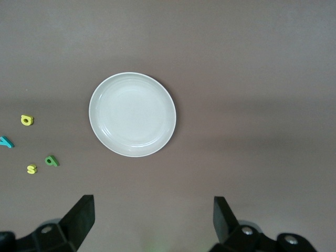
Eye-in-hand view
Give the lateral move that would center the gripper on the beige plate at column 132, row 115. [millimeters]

Left: 73 mm

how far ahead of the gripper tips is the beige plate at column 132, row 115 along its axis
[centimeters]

32.3 cm

